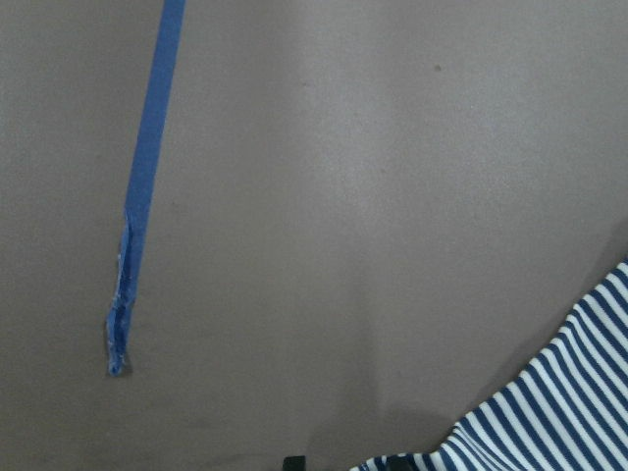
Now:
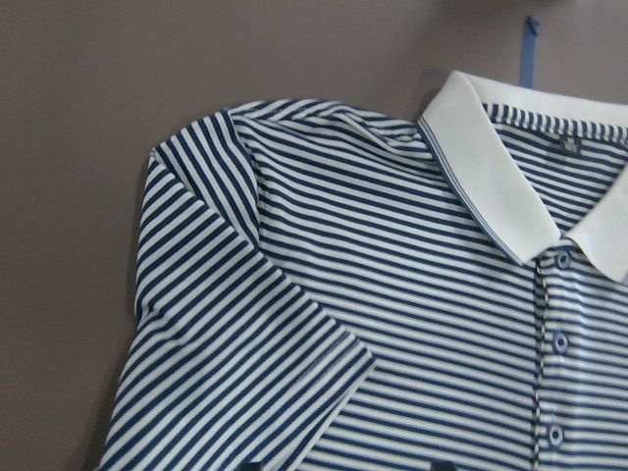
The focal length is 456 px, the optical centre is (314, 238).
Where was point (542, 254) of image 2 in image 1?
out of view
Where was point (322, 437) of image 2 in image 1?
out of view
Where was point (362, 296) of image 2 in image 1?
out of view
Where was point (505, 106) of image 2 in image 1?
out of view
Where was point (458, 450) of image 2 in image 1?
out of view
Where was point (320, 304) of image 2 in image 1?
out of view
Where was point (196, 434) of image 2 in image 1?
out of view
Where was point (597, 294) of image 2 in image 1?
out of view
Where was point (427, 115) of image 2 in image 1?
out of view
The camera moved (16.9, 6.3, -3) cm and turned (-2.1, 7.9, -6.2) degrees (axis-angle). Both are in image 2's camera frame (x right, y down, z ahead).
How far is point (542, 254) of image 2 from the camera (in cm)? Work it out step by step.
Same point in image 1: out of view, so can't triangulate
Depth: about 26.4 cm
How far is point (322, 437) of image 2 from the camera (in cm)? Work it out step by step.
Same point in image 1: out of view, so can't triangulate
Depth: about 21.7 cm
